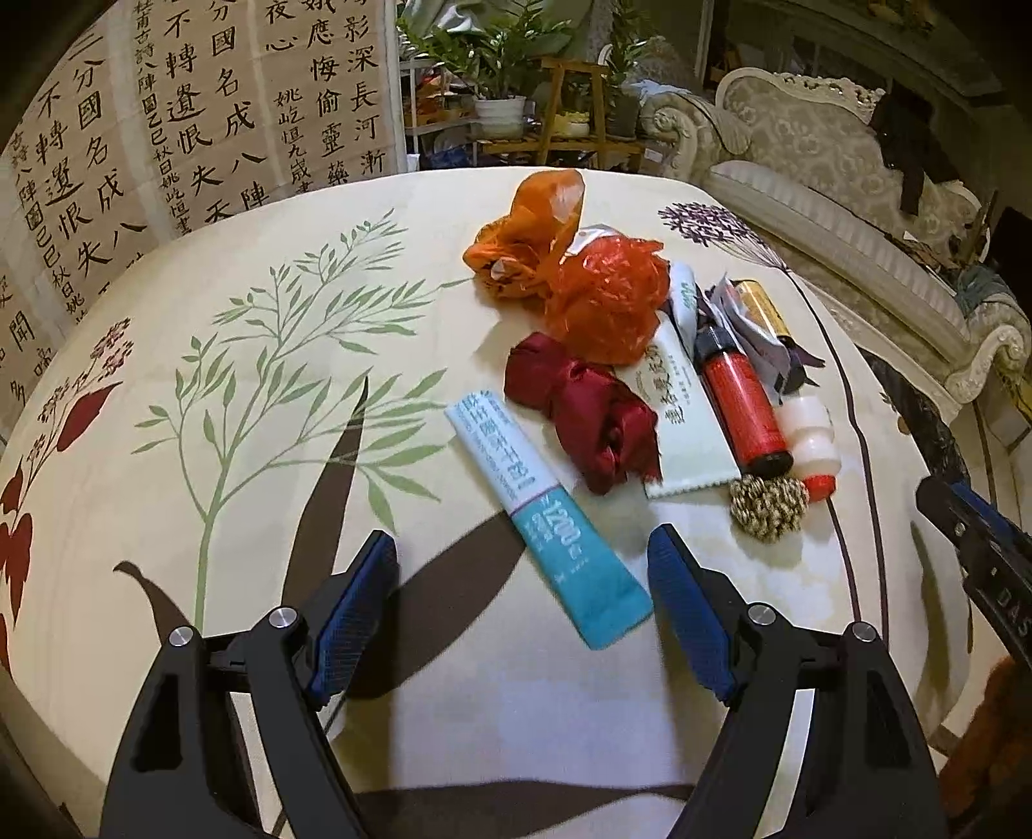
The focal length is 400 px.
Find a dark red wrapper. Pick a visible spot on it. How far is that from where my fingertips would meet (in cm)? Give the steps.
Where the fingertips would meet: at (520, 536), depth ≈ 13.1 cm
Dark red wrapper: at (584, 414), depth ≈ 11.7 cm
Forward = object depth - fingertip depth = 11.7 - 13.1 = -1.4 cm
Right of the fingertips ≈ 1.9 cm
Down from the fingertips ≈ -4.1 cm
Distance = √(forward² + right² + down²) = √((-1.4)² + 1.9² + (-4.1)²) = 4.7 cm
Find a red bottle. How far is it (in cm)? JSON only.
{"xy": [742, 401], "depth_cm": 13.7}
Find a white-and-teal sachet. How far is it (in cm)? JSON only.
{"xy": [549, 510], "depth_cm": 11.9}
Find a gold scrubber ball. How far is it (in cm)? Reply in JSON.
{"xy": [768, 507], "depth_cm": 11.5}
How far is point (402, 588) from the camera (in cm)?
11.2
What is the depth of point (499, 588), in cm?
11.3
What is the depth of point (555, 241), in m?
0.148
